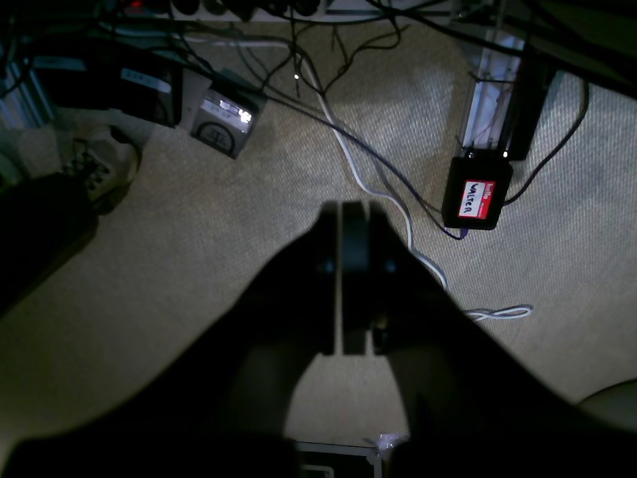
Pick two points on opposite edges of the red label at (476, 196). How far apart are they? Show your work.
Physical span ~ 7.2 cm
Edges: (471, 217), (481, 180)
Span in the image = sqrt((481 - 471)**2 + (217 - 180)**2) = 38 px
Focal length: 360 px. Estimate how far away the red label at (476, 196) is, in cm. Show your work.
Distance = focal length * physical span / span in the image = 360 * 7.2 / 38 = 68.2 cm
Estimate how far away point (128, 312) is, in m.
1.05
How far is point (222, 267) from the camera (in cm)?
90.8
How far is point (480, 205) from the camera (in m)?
0.67
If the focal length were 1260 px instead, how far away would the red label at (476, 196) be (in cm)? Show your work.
Distance = focal length * physical span / span in the image = 1260 * 7.2 / 38 = 238.7 cm
